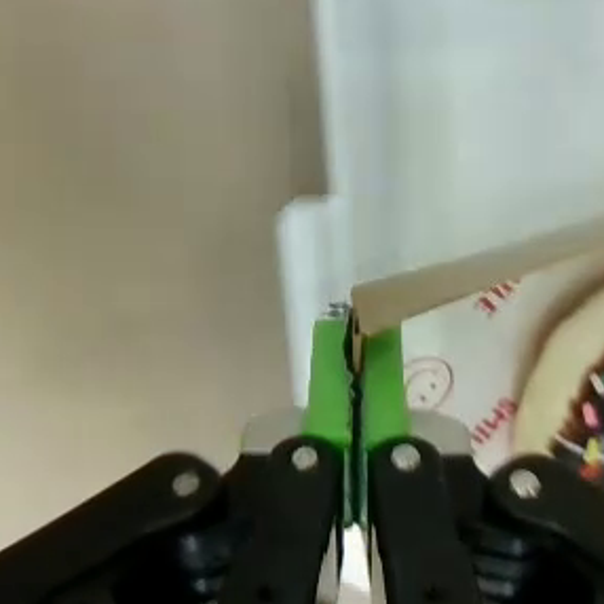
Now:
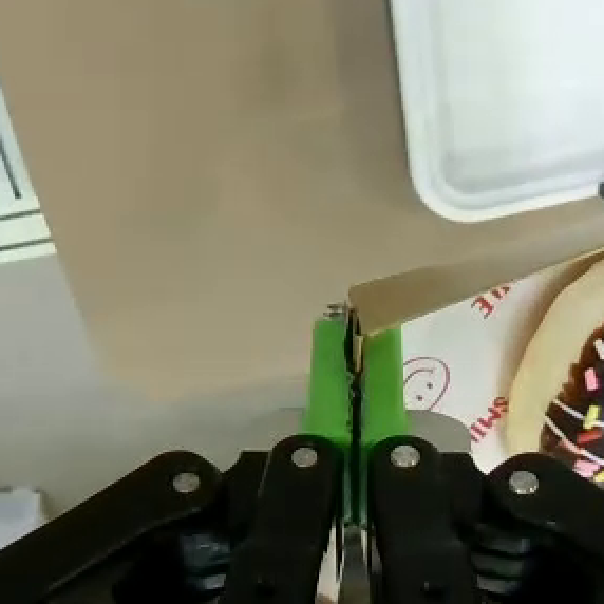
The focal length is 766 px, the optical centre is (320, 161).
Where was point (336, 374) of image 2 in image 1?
on the gripper
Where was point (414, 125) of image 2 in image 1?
hidden
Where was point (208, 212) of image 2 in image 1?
[13, 488]
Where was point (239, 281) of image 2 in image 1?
hidden
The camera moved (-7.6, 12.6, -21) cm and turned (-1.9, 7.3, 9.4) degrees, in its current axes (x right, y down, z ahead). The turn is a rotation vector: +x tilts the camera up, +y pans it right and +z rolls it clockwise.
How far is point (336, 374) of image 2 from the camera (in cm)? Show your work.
Match in image 1: it moves with the camera, so can't triangulate
Depth ≈ 12.4 cm
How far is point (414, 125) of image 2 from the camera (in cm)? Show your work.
Match in image 1: hidden, so can't triangulate
Depth ≈ 46.3 cm
